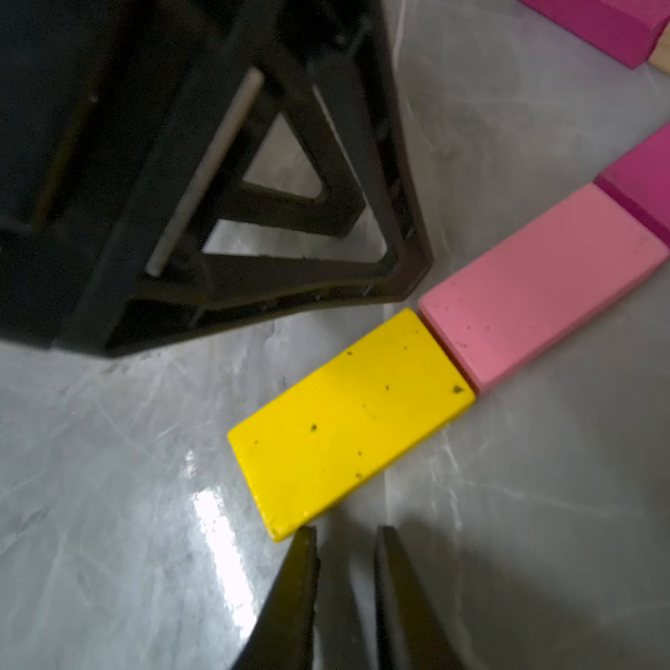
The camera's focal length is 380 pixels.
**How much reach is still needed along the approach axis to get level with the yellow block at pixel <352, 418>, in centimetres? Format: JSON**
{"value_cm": 1.6}

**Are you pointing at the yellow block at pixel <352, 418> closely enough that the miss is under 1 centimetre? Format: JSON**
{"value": false}

